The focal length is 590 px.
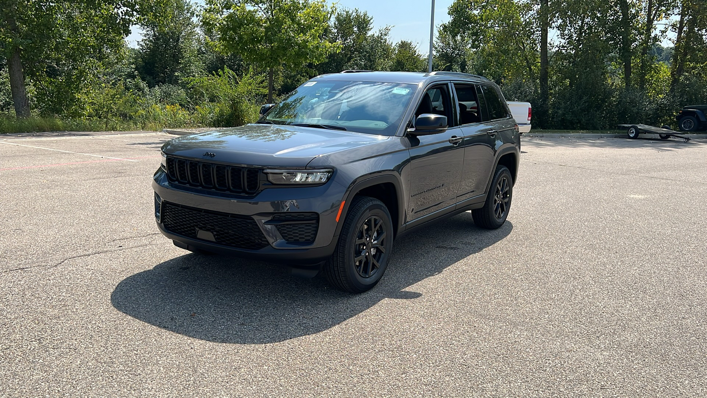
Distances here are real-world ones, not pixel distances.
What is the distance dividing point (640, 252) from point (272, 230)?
4.32 metres

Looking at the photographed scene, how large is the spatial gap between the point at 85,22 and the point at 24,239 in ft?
71.8

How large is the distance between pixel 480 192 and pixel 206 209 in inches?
134

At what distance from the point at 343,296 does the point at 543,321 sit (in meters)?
1.52

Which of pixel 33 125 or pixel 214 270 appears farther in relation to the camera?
pixel 33 125

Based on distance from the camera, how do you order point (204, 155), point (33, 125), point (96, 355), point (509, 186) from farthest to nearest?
1. point (33, 125)
2. point (509, 186)
3. point (204, 155)
4. point (96, 355)

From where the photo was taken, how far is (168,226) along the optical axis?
4652 mm

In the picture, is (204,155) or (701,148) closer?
(204,155)

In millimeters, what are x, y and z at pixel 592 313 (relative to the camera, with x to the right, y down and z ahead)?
(1839, 879, 4543)

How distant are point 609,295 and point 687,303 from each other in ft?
1.98

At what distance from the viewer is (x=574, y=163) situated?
48.2 feet

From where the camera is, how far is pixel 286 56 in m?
20.3

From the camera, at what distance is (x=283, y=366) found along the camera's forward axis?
345 cm

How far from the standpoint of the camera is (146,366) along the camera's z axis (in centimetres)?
337

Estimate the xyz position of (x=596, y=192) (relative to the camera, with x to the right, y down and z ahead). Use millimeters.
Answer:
(4190, -110, 10164)

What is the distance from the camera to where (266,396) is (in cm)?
312

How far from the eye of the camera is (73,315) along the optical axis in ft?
13.2

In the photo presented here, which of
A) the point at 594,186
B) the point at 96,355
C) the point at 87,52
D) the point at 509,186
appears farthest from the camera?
the point at 87,52

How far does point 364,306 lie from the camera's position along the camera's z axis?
448 cm

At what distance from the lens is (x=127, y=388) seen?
3.13m

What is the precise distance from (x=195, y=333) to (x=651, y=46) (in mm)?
35753

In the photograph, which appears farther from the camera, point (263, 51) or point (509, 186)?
point (263, 51)

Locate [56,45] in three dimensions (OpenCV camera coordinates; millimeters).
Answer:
(-11746, -6061, 23359)
